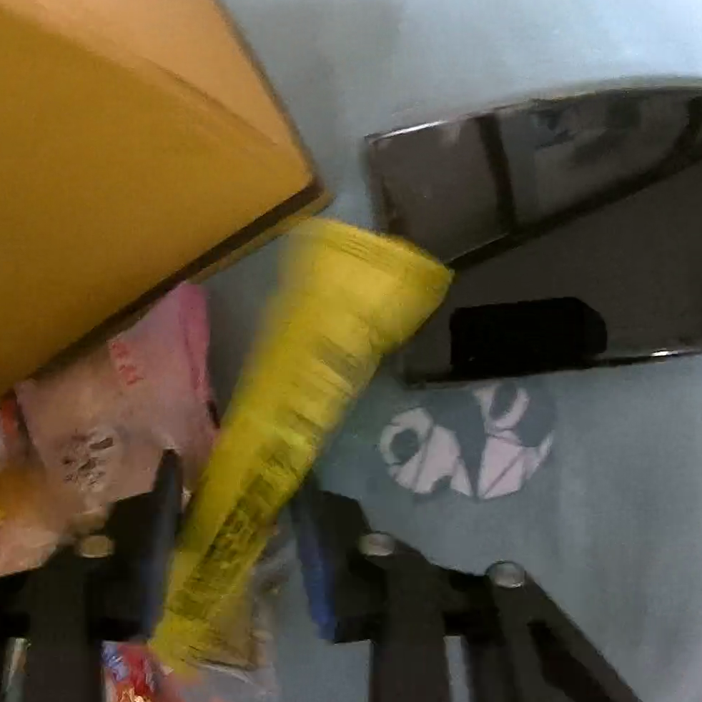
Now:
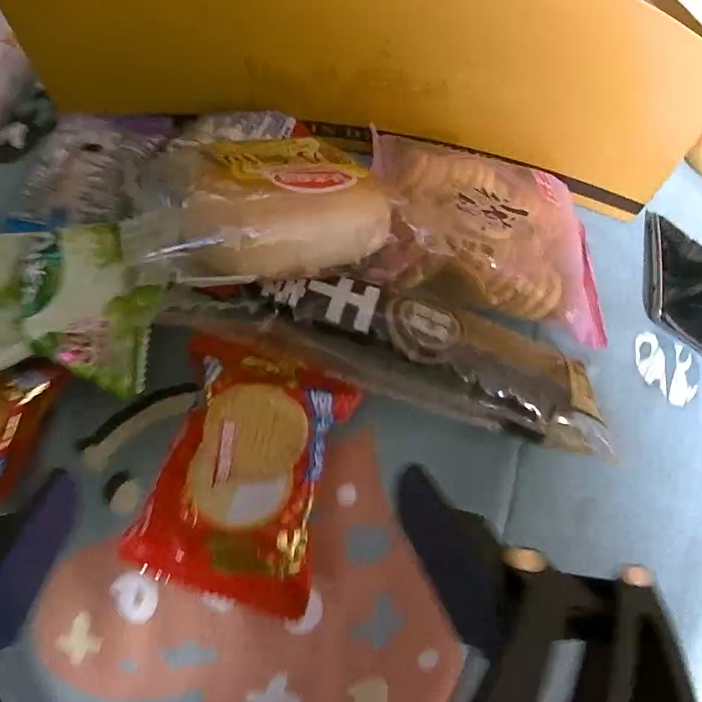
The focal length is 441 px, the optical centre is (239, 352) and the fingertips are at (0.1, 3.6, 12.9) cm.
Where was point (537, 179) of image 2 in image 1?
[118, 362]
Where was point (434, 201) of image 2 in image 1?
[58, 481]
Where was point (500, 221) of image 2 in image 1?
[95, 473]
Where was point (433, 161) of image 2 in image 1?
[47, 417]
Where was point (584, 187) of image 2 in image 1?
[215, 252]
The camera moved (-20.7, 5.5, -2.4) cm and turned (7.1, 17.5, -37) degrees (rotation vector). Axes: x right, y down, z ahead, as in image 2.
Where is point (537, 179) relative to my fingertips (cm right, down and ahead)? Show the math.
Match in image 1: (118, 362)
Lens distortion: too large to triangulate
Estimated depth ≈ 14.7 cm
Right of the camera ≈ 12.9 cm
Down from the camera ≈ -7.4 cm
From the fingertips = (right, down, depth) - fingertips = (12.9, -7.4, 14.7) - (0.1, 3.6, 12.9) = (12.8, -11.0, 1.8) cm
If I closed now, would that point be between the fingertips? no
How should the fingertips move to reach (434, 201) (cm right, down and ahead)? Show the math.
Match in image 1: (58, 481)
Lens distortion: too large to triangulate
Estimated depth ≈ 14.7 cm
Right of the camera ≈ 7.3 cm
Down from the camera ≈ -5.6 cm
From the fingertips = (right, down, depth) - fingertips = (7.3, -5.6, 14.7) - (0.1, 3.6, 12.9) = (7.2, -9.2, 1.8) cm
If I closed now, would that point be between the fingertips? no
